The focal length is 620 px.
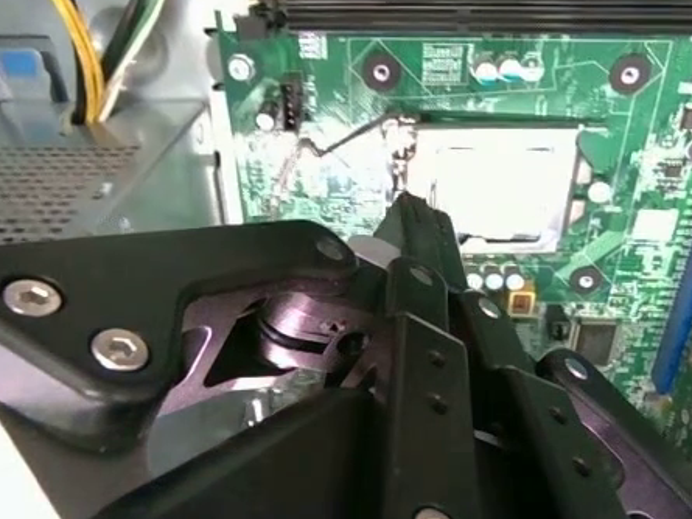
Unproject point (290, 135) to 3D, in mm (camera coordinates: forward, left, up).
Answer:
(204, 18, 40)

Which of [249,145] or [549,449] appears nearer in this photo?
[549,449]

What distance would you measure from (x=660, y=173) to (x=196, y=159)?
152mm

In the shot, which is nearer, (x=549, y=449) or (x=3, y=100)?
(x=549, y=449)

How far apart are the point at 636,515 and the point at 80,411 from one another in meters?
0.088

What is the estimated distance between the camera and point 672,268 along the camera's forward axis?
0.217m

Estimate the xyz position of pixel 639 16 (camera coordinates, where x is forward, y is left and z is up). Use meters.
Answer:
(0.170, -0.083, 0.069)

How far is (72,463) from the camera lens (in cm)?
6.7

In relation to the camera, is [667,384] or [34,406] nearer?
[34,406]

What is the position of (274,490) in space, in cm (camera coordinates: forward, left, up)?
(6.8, 0.8, -2.6)

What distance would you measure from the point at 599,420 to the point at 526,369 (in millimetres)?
15

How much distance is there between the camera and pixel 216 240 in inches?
3.96

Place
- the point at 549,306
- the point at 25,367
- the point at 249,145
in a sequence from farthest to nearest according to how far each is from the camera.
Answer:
the point at 549,306
the point at 249,145
the point at 25,367

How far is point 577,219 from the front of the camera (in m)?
0.210

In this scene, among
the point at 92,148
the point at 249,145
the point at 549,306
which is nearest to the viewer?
the point at 92,148

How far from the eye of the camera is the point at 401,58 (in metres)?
0.187

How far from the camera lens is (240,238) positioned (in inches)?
4.10

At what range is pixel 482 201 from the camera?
20.3cm

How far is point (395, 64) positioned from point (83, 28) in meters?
0.087

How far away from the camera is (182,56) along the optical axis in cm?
20.2

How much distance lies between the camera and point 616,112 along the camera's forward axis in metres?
0.189

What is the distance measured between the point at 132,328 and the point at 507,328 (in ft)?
0.249

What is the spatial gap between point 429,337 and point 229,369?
35mm
